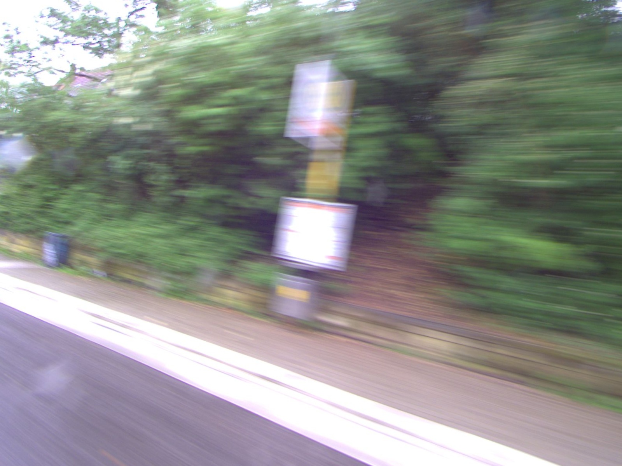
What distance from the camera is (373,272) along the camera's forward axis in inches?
252

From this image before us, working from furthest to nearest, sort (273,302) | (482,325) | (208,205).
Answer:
(208,205)
(273,302)
(482,325)

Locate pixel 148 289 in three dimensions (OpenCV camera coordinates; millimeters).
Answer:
(-3146, 1049, 7259)

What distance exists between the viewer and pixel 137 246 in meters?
7.52

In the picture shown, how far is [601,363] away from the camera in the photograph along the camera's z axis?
4.06 meters

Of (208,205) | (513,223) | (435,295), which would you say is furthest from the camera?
(208,205)

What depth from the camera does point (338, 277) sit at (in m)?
6.28

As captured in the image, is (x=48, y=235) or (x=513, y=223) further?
(x=48, y=235)

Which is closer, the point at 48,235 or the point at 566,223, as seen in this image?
the point at 566,223

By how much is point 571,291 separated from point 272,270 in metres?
4.07

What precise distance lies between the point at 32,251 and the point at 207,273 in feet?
20.9

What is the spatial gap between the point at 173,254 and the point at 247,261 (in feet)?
4.57

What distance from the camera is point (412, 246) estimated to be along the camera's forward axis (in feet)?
23.0

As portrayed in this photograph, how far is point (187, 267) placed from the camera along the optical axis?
21.3 feet

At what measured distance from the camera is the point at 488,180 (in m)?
5.39

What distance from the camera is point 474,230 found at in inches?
211

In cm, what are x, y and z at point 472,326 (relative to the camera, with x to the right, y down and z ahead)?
(204, 114, 491)

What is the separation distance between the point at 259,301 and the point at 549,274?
427cm

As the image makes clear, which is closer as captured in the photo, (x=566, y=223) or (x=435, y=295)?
(x=566, y=223)

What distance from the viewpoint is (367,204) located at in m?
8.48

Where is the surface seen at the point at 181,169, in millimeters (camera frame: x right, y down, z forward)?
(-2792, -1312, 8199)

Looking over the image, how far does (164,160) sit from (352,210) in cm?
511

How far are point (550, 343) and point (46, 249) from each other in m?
10.8
